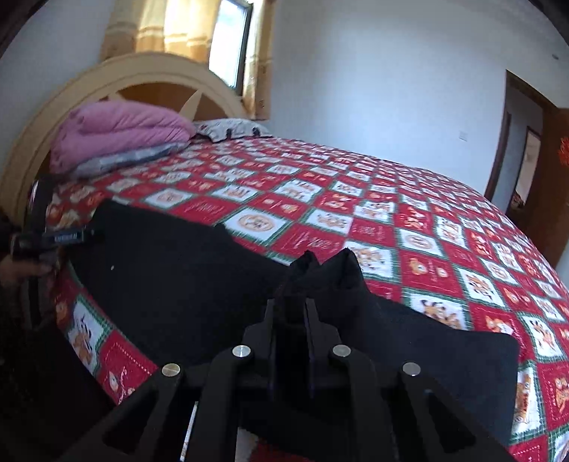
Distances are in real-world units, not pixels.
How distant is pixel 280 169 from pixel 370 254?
0.437 m

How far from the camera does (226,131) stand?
1.145 metres

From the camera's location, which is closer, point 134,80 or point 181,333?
point 181,333

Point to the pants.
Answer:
(322,272)

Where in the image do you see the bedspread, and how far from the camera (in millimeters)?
(397, 213), 478 millimeters

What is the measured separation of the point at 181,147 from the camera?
2.733 feet

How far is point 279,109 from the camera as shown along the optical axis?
91.68 inches

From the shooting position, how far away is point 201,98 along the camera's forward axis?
126.2 centimetres

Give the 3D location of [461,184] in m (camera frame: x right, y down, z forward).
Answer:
(1.123, -0.318, 1.123)

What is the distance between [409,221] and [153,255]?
1.562 ft

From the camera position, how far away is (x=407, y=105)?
1.815 metres

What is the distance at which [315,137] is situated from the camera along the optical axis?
233.0 centimetres

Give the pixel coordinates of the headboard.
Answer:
[135, 74]

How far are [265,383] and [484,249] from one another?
56.7 cm

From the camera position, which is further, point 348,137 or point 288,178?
point 348,137

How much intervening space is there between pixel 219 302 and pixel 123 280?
120 millimetres

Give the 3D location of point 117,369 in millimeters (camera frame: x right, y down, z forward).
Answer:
(-159, 127, 144)

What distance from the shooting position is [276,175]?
1.999ft

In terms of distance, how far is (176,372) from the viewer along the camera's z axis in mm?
60
